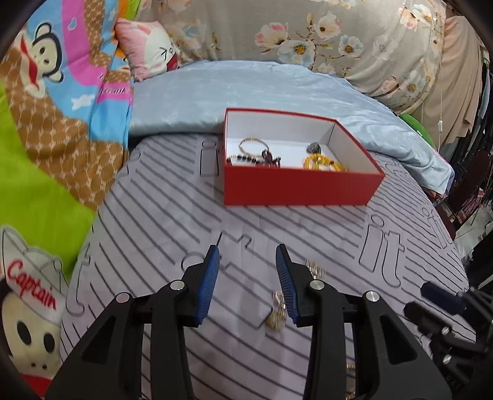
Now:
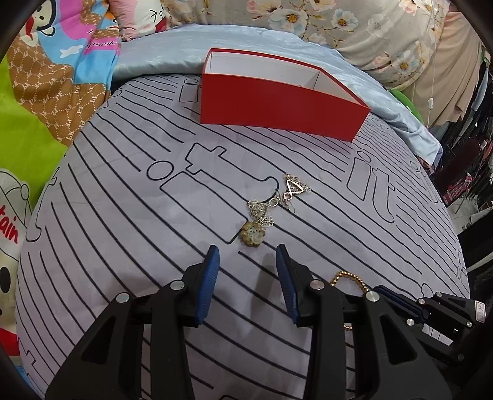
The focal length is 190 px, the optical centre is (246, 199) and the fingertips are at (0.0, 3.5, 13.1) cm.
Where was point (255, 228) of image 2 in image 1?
[278, 317]
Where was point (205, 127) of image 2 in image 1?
[230, 211]
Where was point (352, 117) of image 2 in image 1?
[369, 185]
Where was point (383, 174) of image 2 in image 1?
[395, 235]
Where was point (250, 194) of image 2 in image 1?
[274, 285]
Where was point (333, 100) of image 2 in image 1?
[351, 175]
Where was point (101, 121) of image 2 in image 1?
[124, 195]
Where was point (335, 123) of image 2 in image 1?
[351, 193]
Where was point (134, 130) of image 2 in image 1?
[160, 213]
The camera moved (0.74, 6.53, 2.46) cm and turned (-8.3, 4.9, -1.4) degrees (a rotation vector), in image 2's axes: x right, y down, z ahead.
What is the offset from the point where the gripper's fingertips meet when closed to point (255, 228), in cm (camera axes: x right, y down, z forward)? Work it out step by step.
Match in image 1: (278, 317)
Lens distortion: too large to triangulate
Estimated depth ≈ 14.3 cm
Right of the camera = (x − centre x) × depth ÷ focal length = (255 − 246) × 14.3 ÷ 190 = 0.7 cm
Down from the camera = (y − centre y) × depth ÷ focal length = (228 − 199) × 14.3 ÷ 190 = 2.2 cm
From the fingertips = (right, down, depth) − fingertips = (0.7, 2.2, 14.3) − (0.0, 3.5, 13.1) = (0.7, -1.3, 1.2) cm
If I closed now, would that point be between the fingertips? no
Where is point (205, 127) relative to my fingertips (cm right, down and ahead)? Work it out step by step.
Match in image 1: (230, 211)
Lens distortion: too large to triangulate
Estimated depth ≈ 20.9 cm
Right of the camera ≈ -4.8 cm
Down from the camera ≈ -8.5 cm
From the fingertips = (right, down, depth) − fingertips = (-4.8, -8.5, 20.9) − (0.0, 3.5, 13.1) = (-4.8, -12.0, 7.8) cm
If I closed now, would that point be between the fingertips? no
